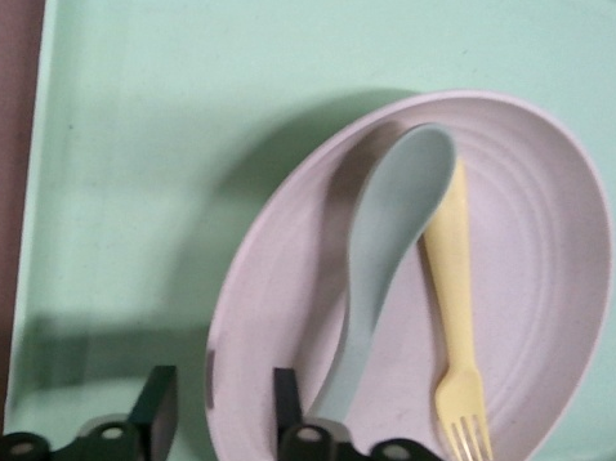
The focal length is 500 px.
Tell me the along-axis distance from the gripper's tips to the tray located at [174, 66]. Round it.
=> approx. 1 cm
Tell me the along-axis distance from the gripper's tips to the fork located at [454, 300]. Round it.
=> approx. 6 cm
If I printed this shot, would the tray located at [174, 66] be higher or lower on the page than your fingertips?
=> higher
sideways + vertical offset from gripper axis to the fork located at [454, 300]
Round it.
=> right: 10 cm and up: 2 cm
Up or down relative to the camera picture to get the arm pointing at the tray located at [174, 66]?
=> up
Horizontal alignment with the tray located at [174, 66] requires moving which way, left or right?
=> left
